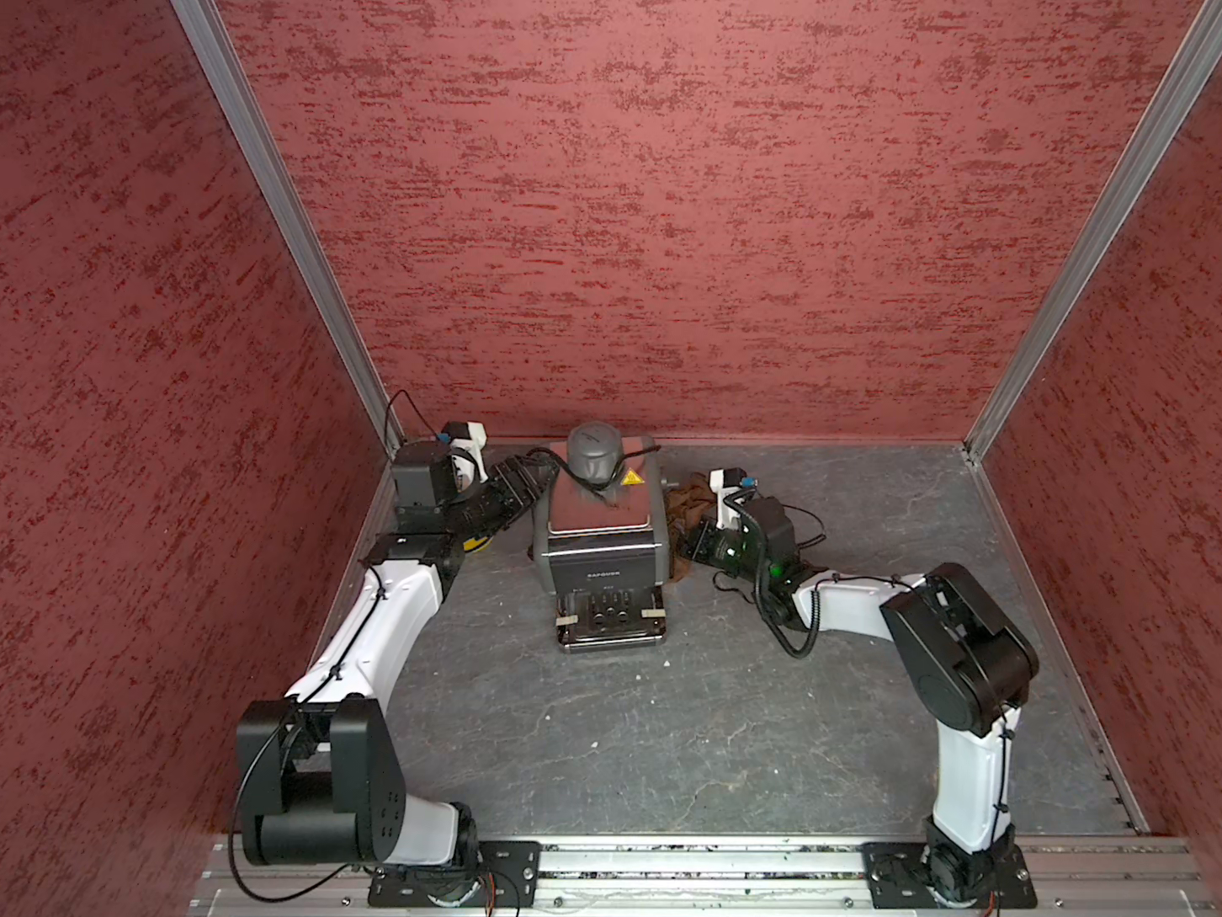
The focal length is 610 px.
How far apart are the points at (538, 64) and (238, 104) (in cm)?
39.1
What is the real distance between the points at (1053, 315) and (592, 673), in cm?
96.3
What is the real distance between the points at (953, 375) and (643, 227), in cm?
64.5
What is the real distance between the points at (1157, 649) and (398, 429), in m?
1.329
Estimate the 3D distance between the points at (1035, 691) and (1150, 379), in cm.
47.3
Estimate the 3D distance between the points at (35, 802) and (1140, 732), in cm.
127.3
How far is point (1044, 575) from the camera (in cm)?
107.0
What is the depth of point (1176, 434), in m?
0.797
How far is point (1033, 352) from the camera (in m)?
1.086
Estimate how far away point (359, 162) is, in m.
0.855
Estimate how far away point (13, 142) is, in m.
0.531
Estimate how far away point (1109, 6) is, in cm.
72.1
